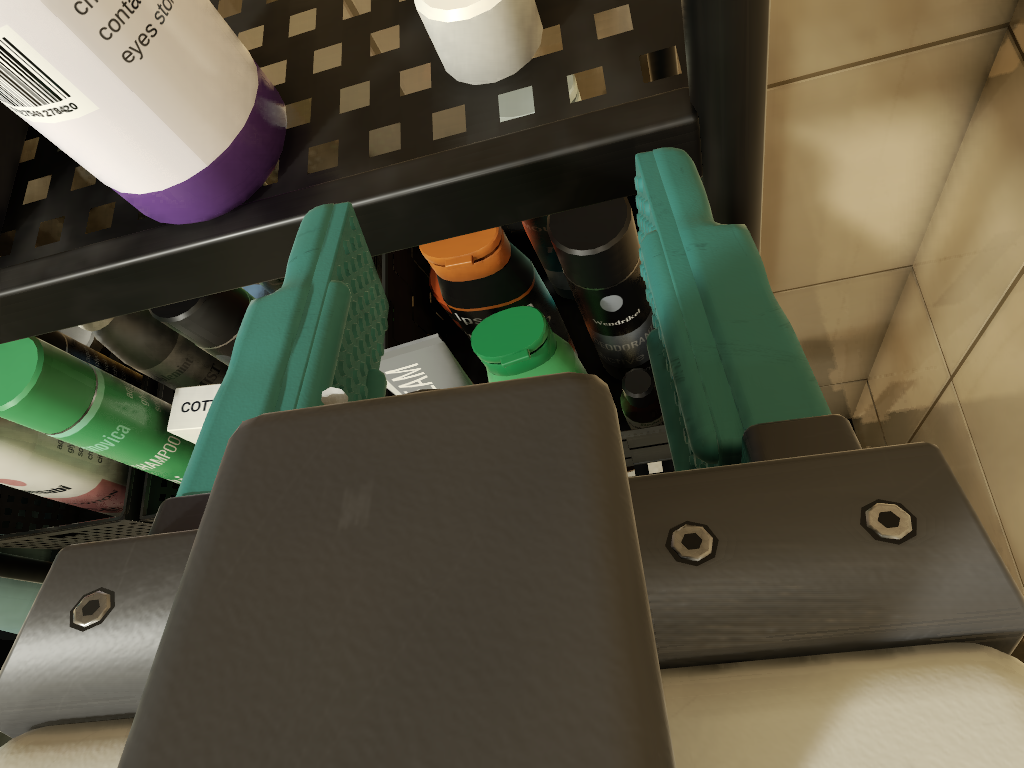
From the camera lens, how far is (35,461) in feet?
1.595

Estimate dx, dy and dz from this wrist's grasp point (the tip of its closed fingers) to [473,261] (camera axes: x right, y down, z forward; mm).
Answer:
(-19, -36, 246)

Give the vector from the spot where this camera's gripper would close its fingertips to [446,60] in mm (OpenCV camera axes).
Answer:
(-16, -60, 51)

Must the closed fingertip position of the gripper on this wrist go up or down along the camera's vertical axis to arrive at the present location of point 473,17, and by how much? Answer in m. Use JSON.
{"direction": "up", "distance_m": 0.062}

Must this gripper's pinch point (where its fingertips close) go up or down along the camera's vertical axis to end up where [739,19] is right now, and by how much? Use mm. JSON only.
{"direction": "up", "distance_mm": 45}

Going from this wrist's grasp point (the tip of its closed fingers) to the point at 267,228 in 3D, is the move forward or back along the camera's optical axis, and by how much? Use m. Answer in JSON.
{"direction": "forward", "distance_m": 0.057}

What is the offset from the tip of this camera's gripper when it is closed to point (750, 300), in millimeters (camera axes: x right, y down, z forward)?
(37, 20, -49)

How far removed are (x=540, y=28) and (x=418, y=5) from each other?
36 mm

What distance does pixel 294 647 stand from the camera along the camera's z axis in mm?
44

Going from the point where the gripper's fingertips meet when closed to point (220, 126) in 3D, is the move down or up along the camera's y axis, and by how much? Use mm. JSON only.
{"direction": "up", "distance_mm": 37}

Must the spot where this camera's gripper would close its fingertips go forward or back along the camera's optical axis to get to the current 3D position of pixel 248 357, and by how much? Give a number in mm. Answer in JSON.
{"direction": "back", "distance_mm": 38}

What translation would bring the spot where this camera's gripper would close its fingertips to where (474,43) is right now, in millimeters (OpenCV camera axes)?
(-8, -59, 40)

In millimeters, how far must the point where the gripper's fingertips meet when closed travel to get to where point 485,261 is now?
256

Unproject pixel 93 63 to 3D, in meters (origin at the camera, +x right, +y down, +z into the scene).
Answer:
(-0.095, -0.073, 0.166)

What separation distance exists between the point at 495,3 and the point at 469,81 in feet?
0.084

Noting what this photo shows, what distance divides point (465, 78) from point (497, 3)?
0.026m

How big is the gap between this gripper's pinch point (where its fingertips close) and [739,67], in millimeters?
68

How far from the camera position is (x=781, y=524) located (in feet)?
0.225

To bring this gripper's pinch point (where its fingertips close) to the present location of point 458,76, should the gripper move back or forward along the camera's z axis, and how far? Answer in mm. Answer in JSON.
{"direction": "forward", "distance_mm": 54}

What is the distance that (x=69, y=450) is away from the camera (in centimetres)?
50.8
